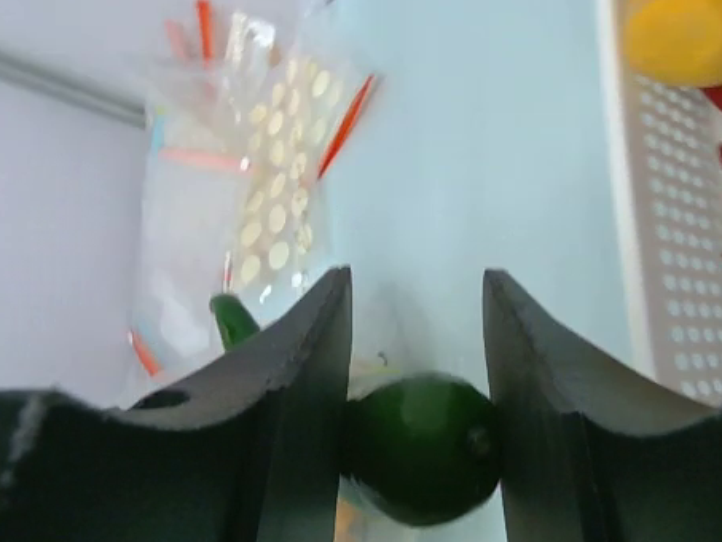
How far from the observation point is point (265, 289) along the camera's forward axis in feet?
2.099

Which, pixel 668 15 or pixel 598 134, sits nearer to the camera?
pixel 668 15

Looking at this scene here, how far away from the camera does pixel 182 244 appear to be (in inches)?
30.63

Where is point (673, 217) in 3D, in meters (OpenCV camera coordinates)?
(0.140, -0.024, 0.266)

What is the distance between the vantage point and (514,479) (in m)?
0.103

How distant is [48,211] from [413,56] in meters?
0.565

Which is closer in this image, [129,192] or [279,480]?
[279,480]

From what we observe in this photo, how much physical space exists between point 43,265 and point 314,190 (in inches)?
17.12

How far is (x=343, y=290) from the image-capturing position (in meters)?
0.132

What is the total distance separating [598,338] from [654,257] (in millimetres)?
104

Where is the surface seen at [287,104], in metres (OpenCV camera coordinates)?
(-0.076, -0.174, 0.649)

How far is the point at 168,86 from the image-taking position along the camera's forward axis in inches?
32.86

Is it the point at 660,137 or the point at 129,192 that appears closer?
the point at 660,137

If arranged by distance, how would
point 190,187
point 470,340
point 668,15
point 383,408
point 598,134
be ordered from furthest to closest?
point 190,187 → point 470,340 → point 598,134 → point 668,15 → point 383,408

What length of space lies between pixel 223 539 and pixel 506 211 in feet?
1.223

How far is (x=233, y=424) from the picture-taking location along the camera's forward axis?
6.6cm

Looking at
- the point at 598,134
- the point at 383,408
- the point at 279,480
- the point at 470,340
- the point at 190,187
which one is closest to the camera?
the point at 279,480

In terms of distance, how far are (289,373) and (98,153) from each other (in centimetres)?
89.9

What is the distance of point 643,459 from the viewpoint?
4.8 centimetres

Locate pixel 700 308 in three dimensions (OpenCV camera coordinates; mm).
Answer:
(149, 17, 262)

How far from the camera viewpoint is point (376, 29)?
0.561m

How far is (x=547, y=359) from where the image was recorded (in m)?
0.087

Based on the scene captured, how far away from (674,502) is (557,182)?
0.363 m
